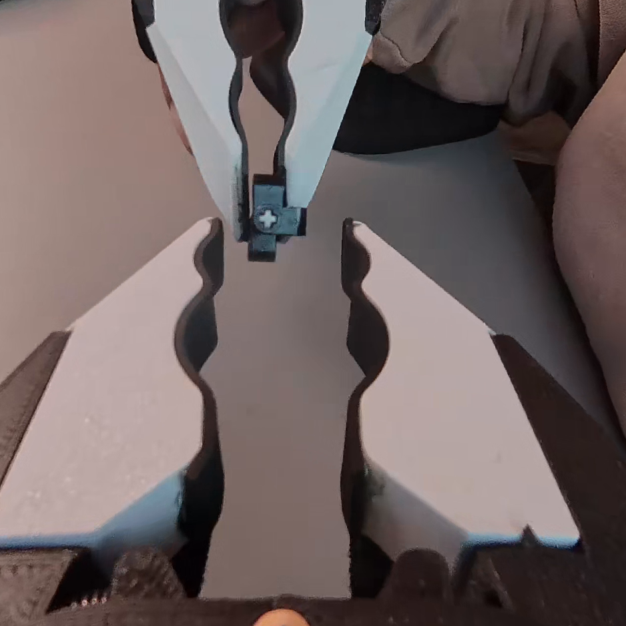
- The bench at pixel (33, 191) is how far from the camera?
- The depth is 24.1 cm.
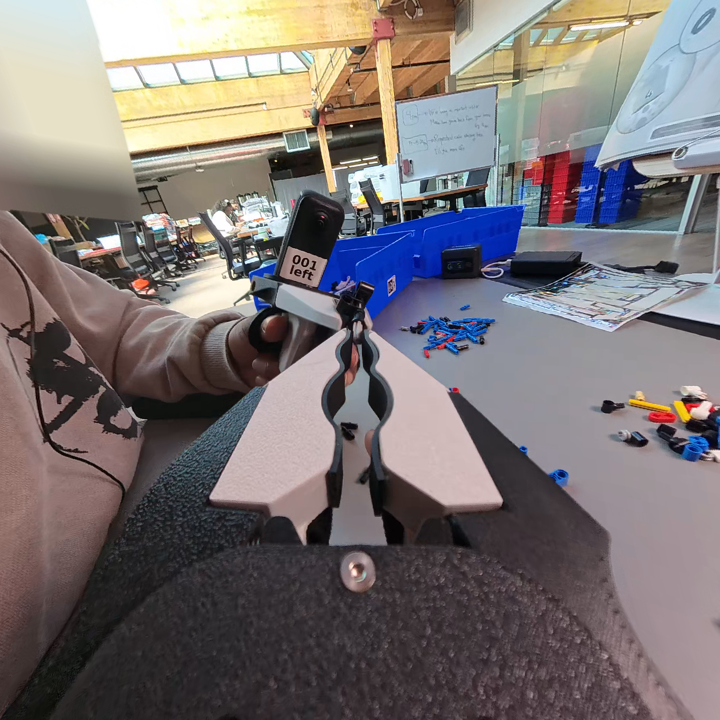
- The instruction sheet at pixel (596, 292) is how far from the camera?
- The depth is 44.2 cm.
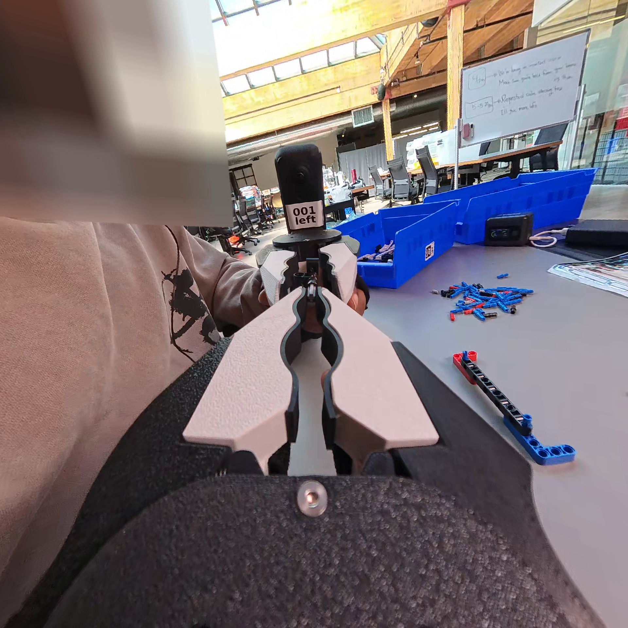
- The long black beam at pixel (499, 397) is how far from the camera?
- The depth is 21.2 cm.
